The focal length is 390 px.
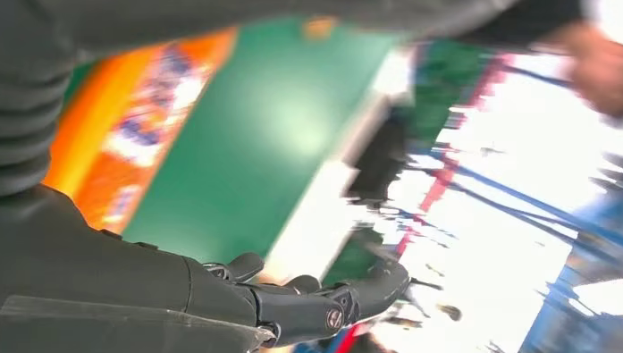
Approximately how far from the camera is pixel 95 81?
300 mm

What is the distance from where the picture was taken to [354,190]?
3.870ft

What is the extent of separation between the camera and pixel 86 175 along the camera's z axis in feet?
0.999

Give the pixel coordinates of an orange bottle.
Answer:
(145,121)

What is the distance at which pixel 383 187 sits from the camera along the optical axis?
1.156 meters
